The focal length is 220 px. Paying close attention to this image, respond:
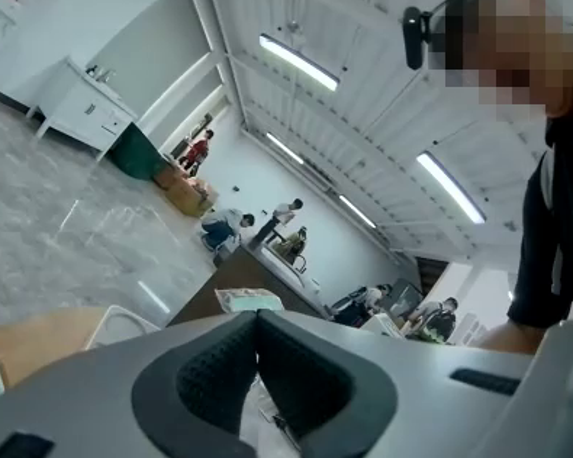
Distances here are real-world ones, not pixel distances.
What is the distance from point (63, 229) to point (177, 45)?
3234 mm

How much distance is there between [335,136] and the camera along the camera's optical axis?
388.0 cm

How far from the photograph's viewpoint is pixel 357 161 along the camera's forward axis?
13.468ft

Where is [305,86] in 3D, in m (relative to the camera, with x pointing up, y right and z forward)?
(2.310, 0.360, 3.135)

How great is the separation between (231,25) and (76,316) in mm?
4150

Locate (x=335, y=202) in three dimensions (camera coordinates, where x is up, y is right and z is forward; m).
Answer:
(0.657, 1.232, 5.393)

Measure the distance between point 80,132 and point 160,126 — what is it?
2085mm

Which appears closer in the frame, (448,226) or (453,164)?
(453,164)

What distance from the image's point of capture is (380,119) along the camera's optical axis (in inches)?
106.77

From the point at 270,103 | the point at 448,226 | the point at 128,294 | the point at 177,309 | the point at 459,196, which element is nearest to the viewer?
the point at 128,294

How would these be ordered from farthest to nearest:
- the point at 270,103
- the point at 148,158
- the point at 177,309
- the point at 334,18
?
the point at 270,103, the point at 148,158, the point at 334,18, the point at 177,309

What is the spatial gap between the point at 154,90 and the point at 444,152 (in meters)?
4.358

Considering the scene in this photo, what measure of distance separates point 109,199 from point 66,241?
1.012 metres

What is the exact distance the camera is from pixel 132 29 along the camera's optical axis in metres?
1.621

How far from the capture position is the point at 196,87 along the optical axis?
353.7cm

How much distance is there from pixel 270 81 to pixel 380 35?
2.301 metres

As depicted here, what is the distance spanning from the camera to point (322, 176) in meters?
5.265

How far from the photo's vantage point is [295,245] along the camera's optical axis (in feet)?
17.677

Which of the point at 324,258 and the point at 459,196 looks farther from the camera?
the point at 324,258

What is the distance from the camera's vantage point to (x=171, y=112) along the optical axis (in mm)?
3481

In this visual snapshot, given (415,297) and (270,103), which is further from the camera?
(415,297)

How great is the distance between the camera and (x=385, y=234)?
550.9cm

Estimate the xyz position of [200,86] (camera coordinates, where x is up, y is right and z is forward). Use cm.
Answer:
(286.9, -166.5, 361.2)
